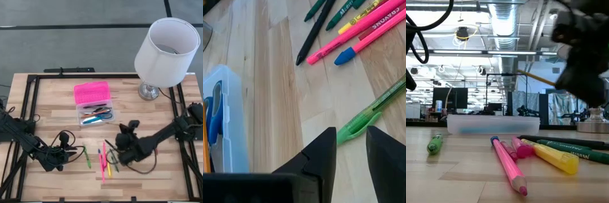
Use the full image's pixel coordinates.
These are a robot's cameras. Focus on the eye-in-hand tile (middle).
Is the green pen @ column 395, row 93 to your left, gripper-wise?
no
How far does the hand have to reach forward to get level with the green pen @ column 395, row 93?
3 inches
